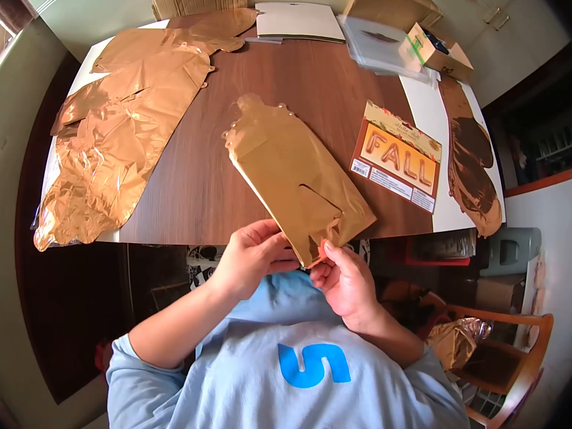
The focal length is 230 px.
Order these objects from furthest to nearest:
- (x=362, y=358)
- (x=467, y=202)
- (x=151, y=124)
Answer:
(x=467, y=202)
(x=151, y=124)
(x=362, y=358)

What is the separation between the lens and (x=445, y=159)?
1.253 feet

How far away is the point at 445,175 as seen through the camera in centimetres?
37.7

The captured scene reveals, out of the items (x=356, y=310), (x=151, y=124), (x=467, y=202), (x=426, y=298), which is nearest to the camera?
(x=356, y=310)

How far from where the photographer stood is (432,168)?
14.70 inches

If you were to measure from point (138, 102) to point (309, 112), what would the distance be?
1.086 ft

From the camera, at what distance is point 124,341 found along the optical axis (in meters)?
0.20

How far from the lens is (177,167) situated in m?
0.32

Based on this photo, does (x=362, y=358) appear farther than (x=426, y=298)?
No

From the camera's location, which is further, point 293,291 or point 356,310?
point 293,291

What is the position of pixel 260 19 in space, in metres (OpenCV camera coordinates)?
(-0.049, -0.447, 0.368)

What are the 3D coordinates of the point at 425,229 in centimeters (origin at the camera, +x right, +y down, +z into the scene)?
(25.6, 3.0, 35.5)

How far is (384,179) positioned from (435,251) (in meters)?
0.44

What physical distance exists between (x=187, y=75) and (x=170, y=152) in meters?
0.17

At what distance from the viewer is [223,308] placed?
0.809 ft

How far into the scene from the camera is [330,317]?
0.34 meters

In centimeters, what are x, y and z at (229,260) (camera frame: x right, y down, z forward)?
(-6.6, 5.5, 25.5)

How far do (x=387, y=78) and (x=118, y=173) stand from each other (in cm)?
57.3

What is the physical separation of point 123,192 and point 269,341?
32.3 cm

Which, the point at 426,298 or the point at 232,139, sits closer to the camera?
the point at 232,139

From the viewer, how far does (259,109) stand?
0.35 meters

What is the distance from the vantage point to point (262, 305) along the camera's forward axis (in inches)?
14.83

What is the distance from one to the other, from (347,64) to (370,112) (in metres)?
0.12
